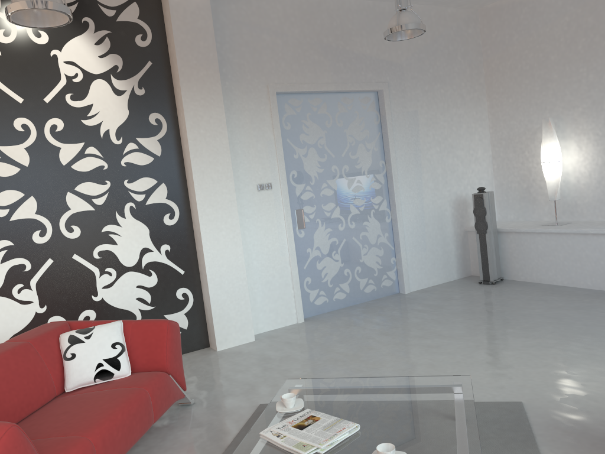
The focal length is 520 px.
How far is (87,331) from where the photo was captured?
3.43 metres

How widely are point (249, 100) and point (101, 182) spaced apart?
5.52ft

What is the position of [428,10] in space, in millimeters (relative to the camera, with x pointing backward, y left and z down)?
(-6568, -1581, -2715)

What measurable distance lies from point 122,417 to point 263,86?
3.65 m

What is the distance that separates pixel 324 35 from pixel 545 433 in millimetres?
4532

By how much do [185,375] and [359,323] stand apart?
72.8 inches

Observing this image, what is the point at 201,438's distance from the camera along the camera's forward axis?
3.25 m

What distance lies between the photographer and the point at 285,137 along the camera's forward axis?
567 centimetres

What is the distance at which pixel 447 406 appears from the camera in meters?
2.62

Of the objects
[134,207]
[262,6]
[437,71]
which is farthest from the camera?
[437,71]

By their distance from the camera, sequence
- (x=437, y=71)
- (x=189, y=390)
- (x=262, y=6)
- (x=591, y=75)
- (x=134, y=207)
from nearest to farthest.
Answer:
(x=189, y=390) → (x=134, y=207) → (x=262, y=6) → (x=591, y=75) → (x=437, y=71)

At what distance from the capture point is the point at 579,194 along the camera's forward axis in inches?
243

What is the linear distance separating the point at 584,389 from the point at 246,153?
3588 mm

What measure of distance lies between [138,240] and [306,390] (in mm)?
2492

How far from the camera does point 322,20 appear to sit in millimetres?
5790

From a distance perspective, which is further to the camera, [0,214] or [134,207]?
[134,207]

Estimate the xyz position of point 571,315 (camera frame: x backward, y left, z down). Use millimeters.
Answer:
(-4773, -2452, 805)

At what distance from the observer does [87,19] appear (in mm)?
4588

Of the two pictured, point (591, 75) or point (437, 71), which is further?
point (437, 71)

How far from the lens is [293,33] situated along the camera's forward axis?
18.4ft

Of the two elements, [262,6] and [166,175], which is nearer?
[166,175]

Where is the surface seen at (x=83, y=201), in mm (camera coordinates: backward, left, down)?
(-4582, 1920, -225)

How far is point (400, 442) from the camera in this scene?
2327 mm
